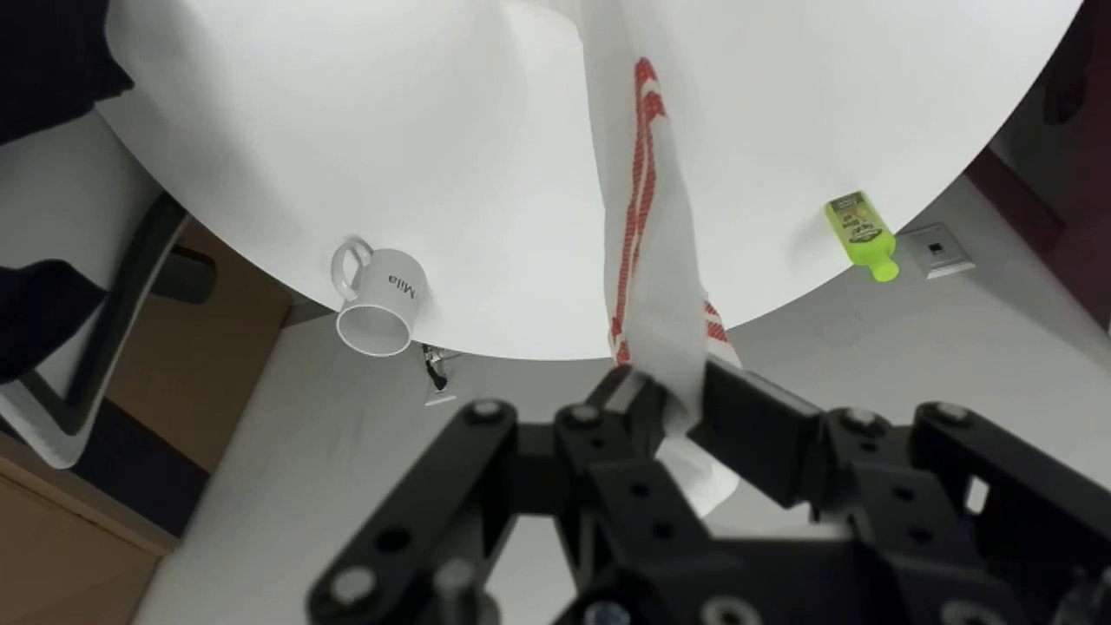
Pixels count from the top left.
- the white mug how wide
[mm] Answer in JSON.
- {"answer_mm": 92}
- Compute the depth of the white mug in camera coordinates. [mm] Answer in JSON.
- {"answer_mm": 703}
